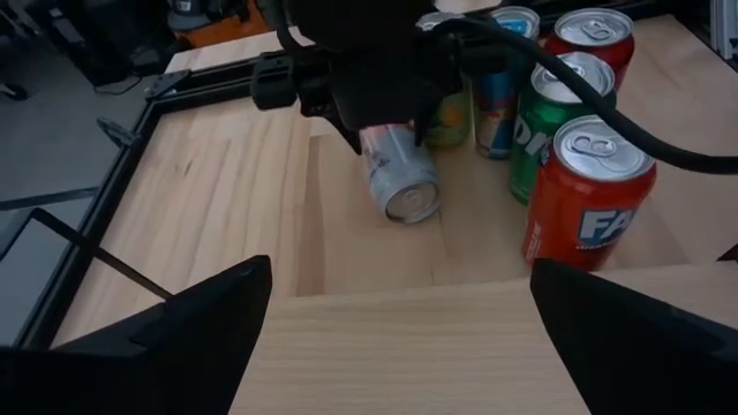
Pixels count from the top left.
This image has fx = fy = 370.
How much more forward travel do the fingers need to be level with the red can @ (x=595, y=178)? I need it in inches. 4.4 inches.
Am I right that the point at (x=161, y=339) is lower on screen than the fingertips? Yes.
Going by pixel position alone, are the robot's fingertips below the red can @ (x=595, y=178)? Yes.
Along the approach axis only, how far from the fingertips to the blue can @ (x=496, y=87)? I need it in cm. 23.7 centimetres.
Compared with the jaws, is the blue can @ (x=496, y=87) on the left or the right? Right.
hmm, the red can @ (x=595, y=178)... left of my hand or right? Right.
